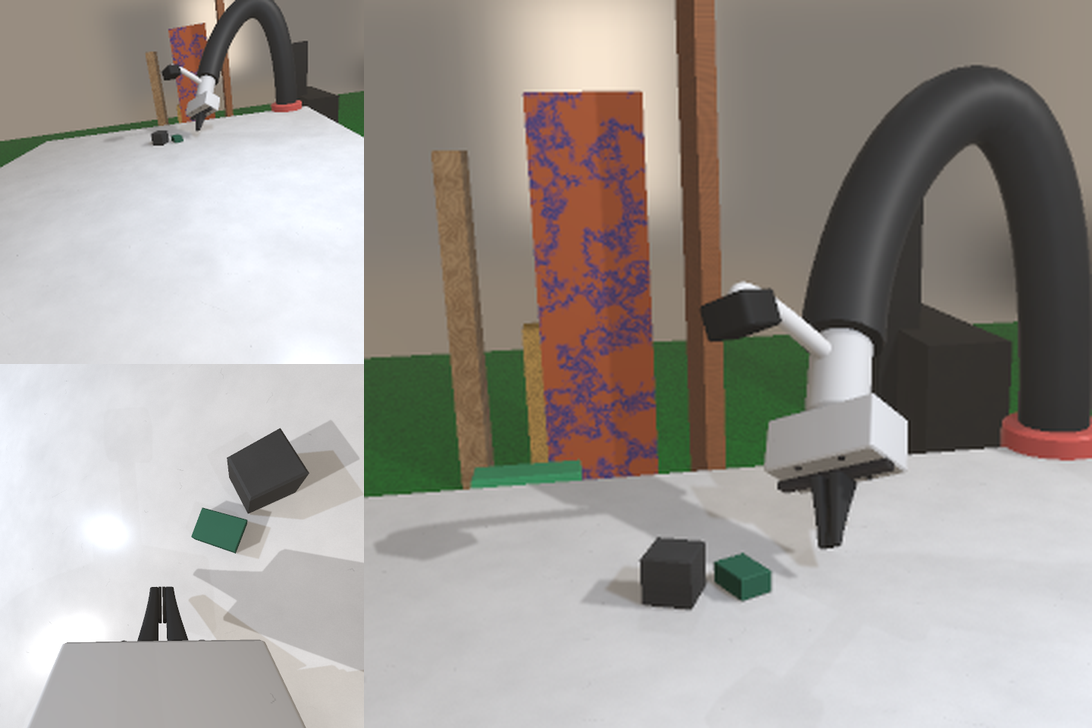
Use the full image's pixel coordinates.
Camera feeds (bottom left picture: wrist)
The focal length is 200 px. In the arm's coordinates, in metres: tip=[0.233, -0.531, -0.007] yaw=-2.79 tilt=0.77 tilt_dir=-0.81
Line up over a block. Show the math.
Block: pixel (219, 529)
Going straight down, the gripper lands at: (171, 586)
Gap right in the image ≈ 0.040 m
Gap up in the image ≈ 0.040 m
Image right, in the arm's axes = (cos(yaw), sin(yaw)) = (cos(-2.79), sin(-2.79)) = (-0.939, -0.344)
Image up, in the arm's axes = (-sin(yaw), cos(yaw)) = (0.344, -0.939)
Move = gap right × image right + gap up × image up = 0.040 × (-0.939, -0.344) + 0.040 × (0.344, -0.939) = (-0.024, -0.051) m
Target = tip + move = (0.233, -0.531) + (-0.024, -0.051) = (0.209, -0.582) m
Distance to move = √((-0.024)² + (-0.051)²) = 0.056 m
Lined up before moving (within 0.02 m)? 0.056 ≥ 0.02, so no
